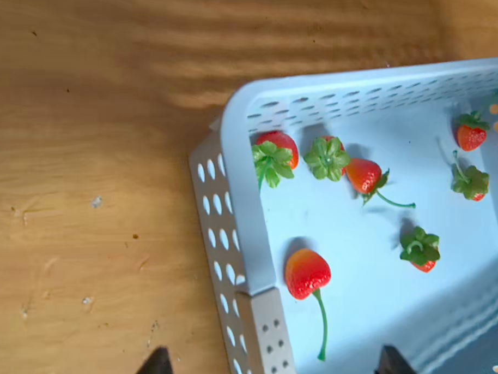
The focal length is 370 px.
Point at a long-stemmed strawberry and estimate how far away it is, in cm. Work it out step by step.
Pixel: (328, 160)
Edges: (316, 139), (339, 179)
Size in pixels = sqrt((339 - 316)**2 + (179 - 139)**2) = 46 px
Actual size ~ 3.0 cm
Distance = focal length * actual size / size in pixels = 370 * 3.0 / 46 = 24.1 cm
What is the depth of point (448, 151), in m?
0.315
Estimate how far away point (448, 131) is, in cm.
31.9
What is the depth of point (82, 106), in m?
0.180
